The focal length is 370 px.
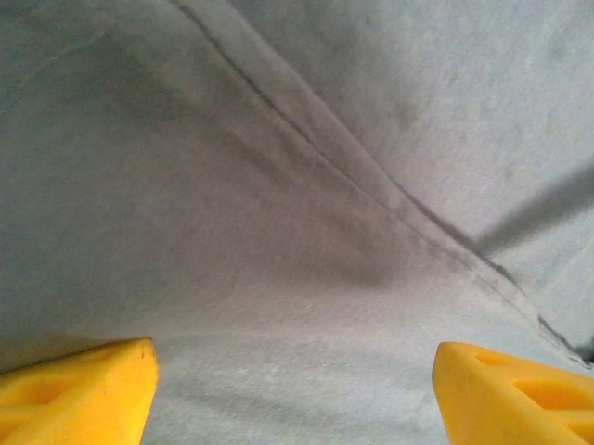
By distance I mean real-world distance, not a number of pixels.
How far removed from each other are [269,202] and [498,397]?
0.071 m

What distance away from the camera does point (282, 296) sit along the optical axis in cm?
11.6

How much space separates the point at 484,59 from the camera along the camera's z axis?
0.468 feet

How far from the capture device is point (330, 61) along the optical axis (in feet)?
0.349

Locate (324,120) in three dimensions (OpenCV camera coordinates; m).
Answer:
(0.010, -0.032, 0.110)

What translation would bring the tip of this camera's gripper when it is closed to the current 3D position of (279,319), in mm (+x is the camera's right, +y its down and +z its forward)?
(-4, -4, 24)

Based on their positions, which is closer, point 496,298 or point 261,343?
point 261,343

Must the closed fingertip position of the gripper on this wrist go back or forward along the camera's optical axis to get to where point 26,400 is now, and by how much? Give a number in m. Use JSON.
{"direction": "back", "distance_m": 0.023}

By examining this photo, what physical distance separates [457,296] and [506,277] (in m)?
0.043

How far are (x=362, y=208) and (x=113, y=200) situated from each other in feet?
0.256

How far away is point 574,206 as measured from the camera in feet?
0.711

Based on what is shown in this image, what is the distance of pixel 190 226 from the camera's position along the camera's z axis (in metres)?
0.095

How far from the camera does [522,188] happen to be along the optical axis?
7.10 inches

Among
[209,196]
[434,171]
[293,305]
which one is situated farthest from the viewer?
[434,171]

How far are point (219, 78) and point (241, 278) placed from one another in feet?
0.180

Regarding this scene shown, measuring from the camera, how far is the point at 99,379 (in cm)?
7.0

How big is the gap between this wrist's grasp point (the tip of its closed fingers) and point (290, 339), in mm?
29

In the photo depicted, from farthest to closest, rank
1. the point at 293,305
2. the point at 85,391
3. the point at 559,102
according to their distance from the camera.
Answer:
the point at 559,102
the point at 293,305
the point at 85,391

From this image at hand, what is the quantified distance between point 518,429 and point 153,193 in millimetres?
88

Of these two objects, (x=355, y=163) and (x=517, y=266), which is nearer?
(x=355, y=163)

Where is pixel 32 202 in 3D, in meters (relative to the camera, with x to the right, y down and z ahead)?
(-0.054, -0.005, 0.076)

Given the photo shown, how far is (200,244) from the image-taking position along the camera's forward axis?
9.8cm

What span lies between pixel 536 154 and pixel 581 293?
139 mm

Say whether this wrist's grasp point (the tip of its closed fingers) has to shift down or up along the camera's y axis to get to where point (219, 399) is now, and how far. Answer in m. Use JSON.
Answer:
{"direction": "down", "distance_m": 0.019}

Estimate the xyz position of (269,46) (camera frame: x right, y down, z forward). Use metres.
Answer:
(-0.006, -0.047, 0.096)

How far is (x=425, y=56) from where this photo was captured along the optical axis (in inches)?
4.95
